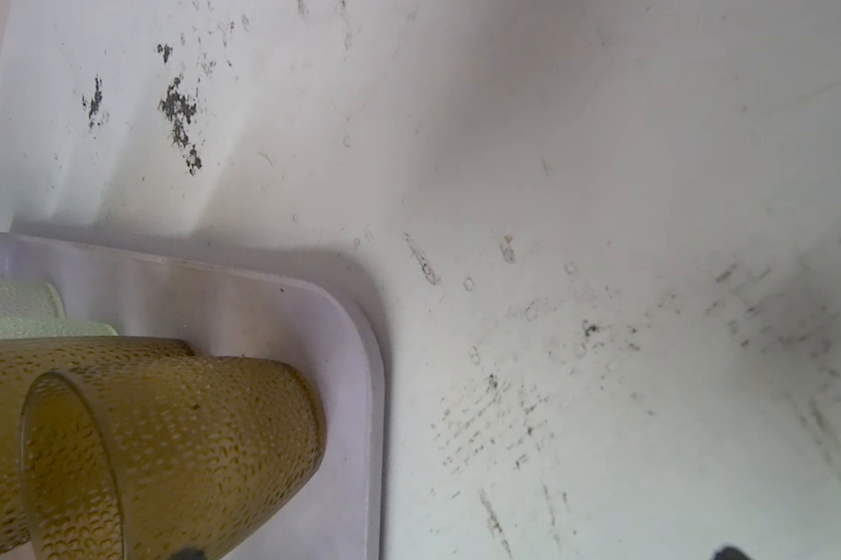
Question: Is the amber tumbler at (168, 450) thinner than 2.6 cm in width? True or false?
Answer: False

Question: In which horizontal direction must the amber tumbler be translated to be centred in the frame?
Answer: right

